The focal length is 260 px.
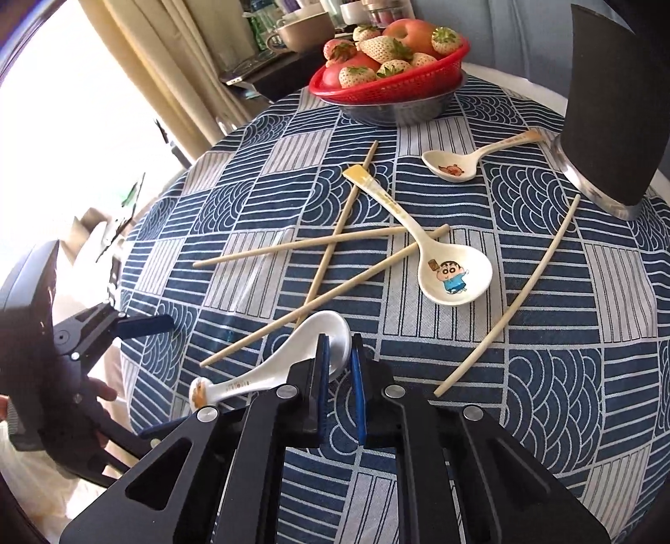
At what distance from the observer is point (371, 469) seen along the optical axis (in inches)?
4.19

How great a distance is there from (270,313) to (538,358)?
0.561 ft

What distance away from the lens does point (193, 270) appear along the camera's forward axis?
222mm

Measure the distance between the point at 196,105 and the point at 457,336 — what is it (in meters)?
1.001

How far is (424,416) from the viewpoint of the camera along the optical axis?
0.219 ft

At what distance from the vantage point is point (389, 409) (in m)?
0.075

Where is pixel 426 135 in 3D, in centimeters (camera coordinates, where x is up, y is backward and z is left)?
(13.7, -21.0, -8.8)

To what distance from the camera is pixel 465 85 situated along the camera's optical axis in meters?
0.244

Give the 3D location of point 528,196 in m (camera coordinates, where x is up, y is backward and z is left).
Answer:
(0.062, -0.148, -0.148)

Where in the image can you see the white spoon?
(293, 360)

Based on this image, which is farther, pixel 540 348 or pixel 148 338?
pixel 148 338

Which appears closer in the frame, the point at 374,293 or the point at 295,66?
the point at 374,293

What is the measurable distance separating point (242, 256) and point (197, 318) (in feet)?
0.213

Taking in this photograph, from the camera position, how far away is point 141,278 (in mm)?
257

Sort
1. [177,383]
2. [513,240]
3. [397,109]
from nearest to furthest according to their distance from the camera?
[513,240]
[177,383]
[397,109]

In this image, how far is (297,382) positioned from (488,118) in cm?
29.9

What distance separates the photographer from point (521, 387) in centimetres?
10.0

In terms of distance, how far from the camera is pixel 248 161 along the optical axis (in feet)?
0.941
